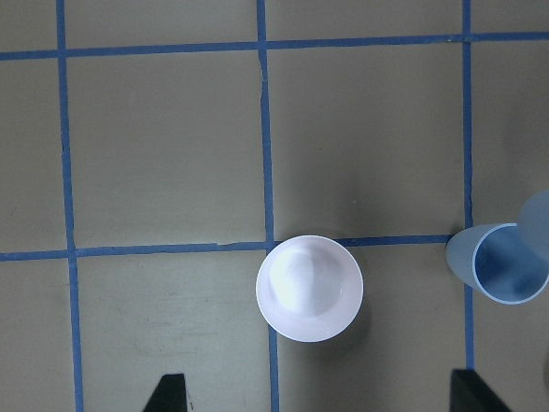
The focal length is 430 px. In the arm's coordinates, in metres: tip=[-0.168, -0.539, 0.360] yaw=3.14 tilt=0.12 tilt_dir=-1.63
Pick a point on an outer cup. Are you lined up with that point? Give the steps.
Outer cup: at (487, 256)
Spot straight below the gripper: (292, 276)
Gap right in the image: about 0.234 m
Gap up in the image: about 0.020 m
Image right, in the arm's axes = (cos(yaw), sin(yaw)) = (cos(3.14), sin(3.14)) = (-1.000, 0.002)
Image up, in the arm's axes = (-sin(yaw), cos(yaw)) = (-0.002, -1.000)
Move = gap right * image right + gap up * image up = 0.234 * (-1.000, 0.002) + 0.020 * (-0.002, -1.000) = (-0.234, -0.020) m
Target = tip + move = (-0.168, -0.539) + (-0.234, -0.020) = (-0.402, -0.559) m
Distance to move = sqrt((-0.234)^2 + (-0.020)^2) = 0.235 m
Lined up (within 0.02 m)? 0.235 >= 0.02, so no
